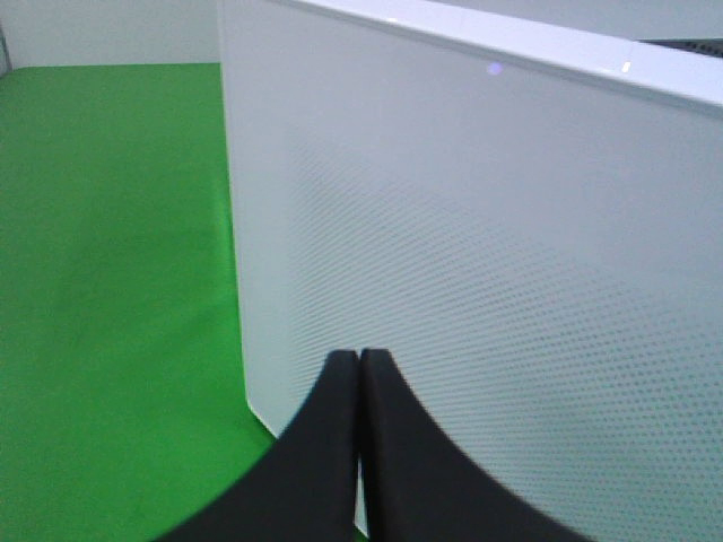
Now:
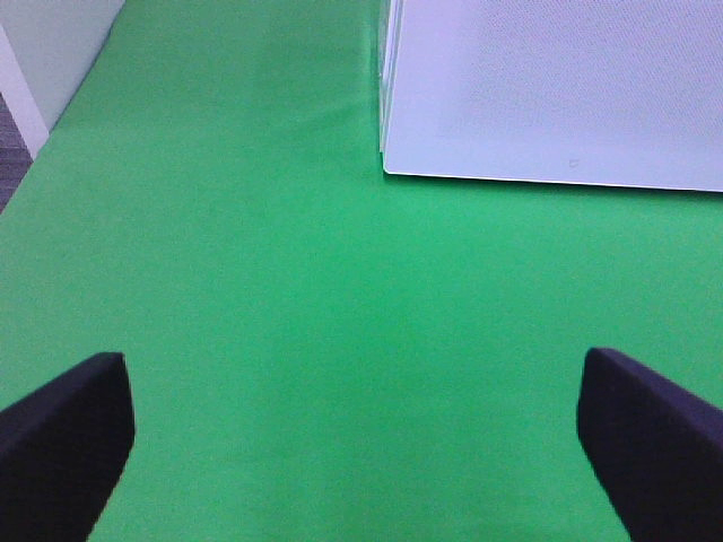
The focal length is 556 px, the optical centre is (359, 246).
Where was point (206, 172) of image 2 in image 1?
out of view
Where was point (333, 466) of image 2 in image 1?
out of view
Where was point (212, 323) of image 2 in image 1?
out of view
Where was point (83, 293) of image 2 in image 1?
out of view
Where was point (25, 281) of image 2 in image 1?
out of view
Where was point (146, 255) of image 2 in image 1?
out of view
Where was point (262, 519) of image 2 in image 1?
out of view
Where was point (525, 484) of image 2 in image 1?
out of view
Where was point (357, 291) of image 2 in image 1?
out of view
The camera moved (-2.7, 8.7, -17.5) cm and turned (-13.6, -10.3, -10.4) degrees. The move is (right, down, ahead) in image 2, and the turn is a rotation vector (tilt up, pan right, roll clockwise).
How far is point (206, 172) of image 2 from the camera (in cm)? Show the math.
Match in image 1: out of view, so can't triangulate
Depth by eye ≈ 54.3 cm
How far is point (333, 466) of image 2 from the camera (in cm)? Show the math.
Match in image 1: out of view, so can't triangulate
Depth by eye ≈ 36.0 cm
